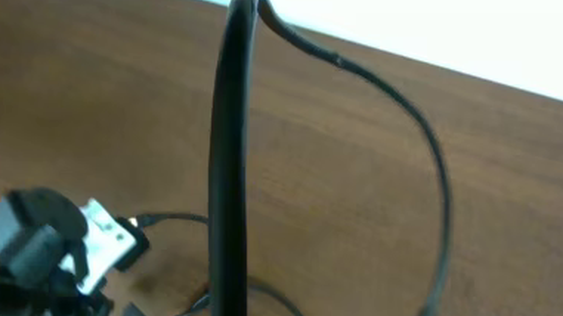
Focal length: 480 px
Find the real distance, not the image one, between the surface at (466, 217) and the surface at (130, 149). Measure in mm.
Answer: 439 millimetres
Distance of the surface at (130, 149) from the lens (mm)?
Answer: 660 millimetres
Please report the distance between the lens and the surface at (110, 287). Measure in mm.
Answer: 571 millimetres
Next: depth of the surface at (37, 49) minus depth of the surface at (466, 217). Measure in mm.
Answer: 207 millimetres
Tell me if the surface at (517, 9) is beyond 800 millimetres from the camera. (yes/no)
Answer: No
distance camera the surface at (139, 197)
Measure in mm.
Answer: 625 millimetres
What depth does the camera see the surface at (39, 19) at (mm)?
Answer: 804 millimetres
